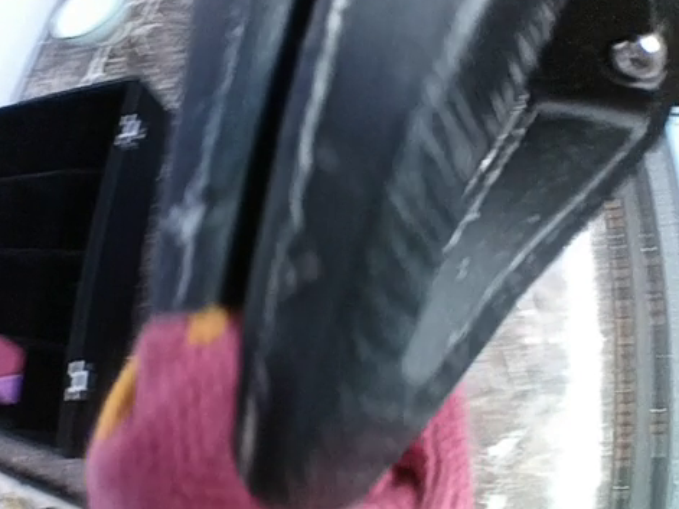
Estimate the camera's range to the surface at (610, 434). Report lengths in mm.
About 320mm.

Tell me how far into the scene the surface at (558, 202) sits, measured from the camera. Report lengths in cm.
About 5.3cm.

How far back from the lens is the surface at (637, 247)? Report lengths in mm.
About 359mm.

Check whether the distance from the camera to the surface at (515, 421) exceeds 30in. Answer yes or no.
No.

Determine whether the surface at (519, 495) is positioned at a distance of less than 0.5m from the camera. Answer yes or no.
Yes.

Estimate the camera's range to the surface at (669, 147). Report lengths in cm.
About 37.5cm.

